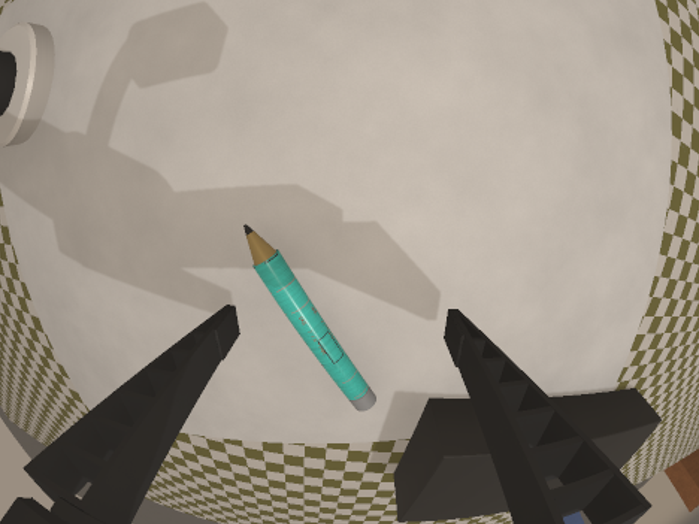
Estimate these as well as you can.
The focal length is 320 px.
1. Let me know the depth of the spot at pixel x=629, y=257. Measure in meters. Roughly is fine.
Its depth is about 0.15 m.
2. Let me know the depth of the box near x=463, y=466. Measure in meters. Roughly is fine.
Its depth is about 0.15 m.
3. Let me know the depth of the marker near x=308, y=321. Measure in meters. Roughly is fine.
Its depth is about 0.15 m.
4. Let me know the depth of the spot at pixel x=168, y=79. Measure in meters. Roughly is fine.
Its depth is about 0.12 m.
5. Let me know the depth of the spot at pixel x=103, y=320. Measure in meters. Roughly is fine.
Its depth is about 0.17 m.
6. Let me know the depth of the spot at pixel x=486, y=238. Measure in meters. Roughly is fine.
Its depth is about 0.15 m.
